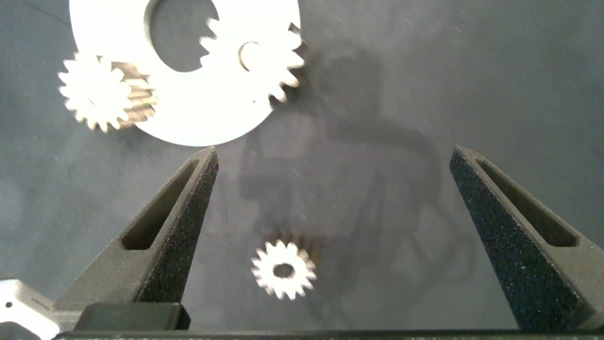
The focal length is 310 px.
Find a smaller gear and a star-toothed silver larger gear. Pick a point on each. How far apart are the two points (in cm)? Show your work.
Smaller gear: pixel (108, 91), depth ≈ 16.7 cm
Star-toothed silver larger gear: pixel (252, 57), depth ≈ 17.4 cm
Difference in the image plane ≈ 8.1 cm
Depth difference = 17.4 − 16.7 = 0.7 cm
Total distance = √(difference in the image plane² + depth difference²) = √(8.1² + 0.7²) = 8.1 cm
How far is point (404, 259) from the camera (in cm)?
21.5
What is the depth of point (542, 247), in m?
0.075
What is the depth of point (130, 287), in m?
0.066
